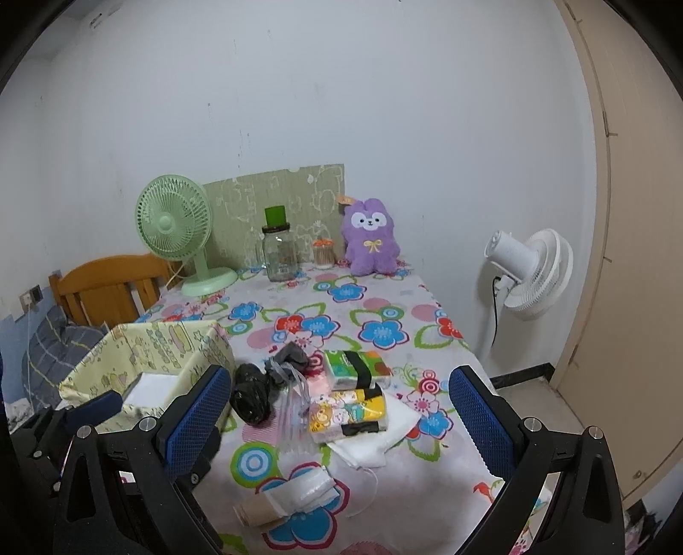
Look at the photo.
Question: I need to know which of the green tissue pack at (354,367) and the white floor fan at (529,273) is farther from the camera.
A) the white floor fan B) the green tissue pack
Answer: A

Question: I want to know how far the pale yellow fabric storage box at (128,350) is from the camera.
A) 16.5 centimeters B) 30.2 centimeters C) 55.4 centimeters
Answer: B

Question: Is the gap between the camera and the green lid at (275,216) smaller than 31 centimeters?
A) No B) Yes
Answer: A

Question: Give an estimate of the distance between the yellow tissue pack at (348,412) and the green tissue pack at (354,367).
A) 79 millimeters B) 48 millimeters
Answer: A

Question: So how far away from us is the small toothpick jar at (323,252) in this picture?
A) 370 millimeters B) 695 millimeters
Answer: B

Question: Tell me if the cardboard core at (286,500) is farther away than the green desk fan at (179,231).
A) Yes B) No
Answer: B

